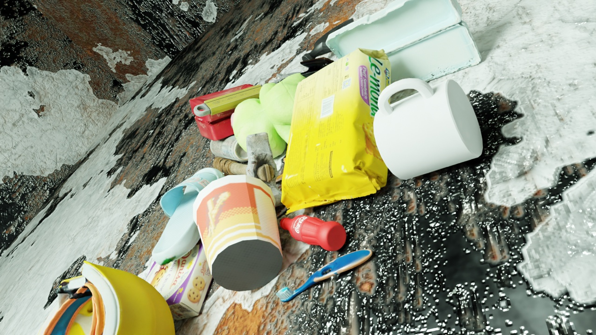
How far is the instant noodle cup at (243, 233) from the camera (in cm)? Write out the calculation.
Edges: (237, 175), (237, 291)
Actual size parallel to the image plane ≈ 16.3 cm
Size in pixels = 291 − 175 = 116 px
Focal length ≈ 430 px
Distance from the camera = focal length × actual size / size in pixels = 430 × 16.3 / 116 = 60.4 cm
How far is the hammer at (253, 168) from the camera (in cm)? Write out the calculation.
Edges: (210, 142), (280, 203)
Actual size parallel to the image plane ≈ 17.5 cm
Size in pixels = √((280 − 210)² + (203 − 142)²) = 93 px
Distance from the camera = focal length × actual size / size in pixels = 430 × 17.5 / 93 = 80.9 cm
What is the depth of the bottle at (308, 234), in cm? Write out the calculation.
Edges: (281, 219), (345, 240)
Actual size parallel to the image plane ≈ 9.0 cm
Size in pixels = √((345 − 281)² + (240 − 219)²) = 67 px
Distance from the camera = focal length × actual size / size in pixels = 430 × 9.0 / 67 = 57.8 cm
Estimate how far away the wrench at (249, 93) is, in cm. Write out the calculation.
Edges: (193, 112), (304, 77)
Actual size parallel to the image plane ≈ 24.2 cm
Size in pixels = √((304 − 193)² + (112 − 77)²) = 116 px
Distance from the camera = focal length × actual size / size in pixels = 430 × 24.2 / 116 = 89.7 cm
